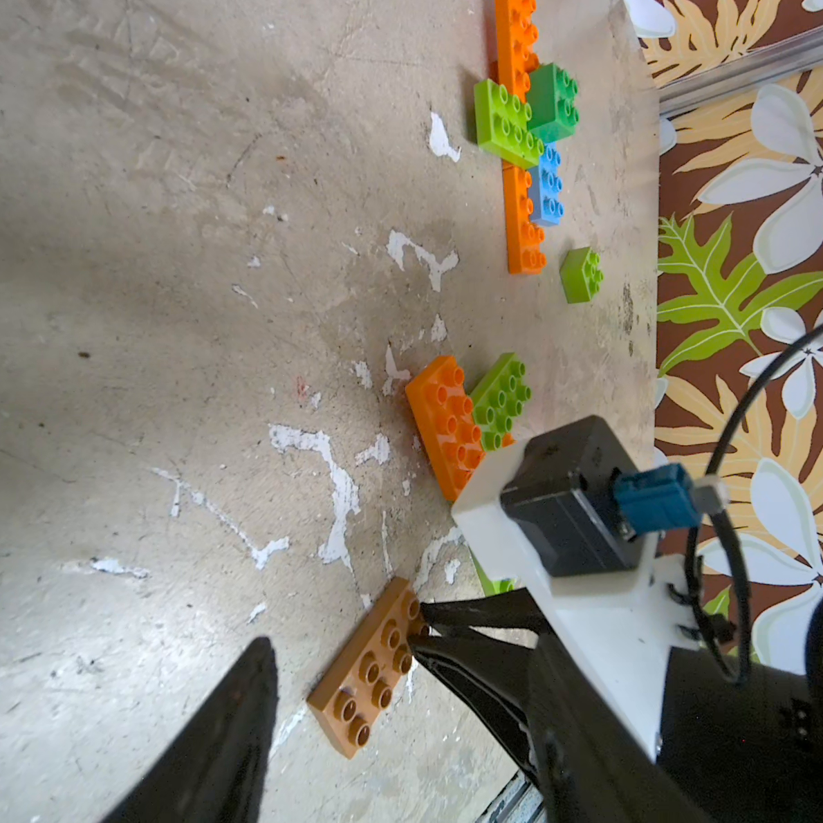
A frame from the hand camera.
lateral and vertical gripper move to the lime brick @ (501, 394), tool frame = right 0.053m; down 0.028m
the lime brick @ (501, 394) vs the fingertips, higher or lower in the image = higher
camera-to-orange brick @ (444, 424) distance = 0.221m
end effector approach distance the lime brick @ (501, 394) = 0.174m
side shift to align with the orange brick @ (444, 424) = right 0.017m
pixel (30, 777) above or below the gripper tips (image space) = below
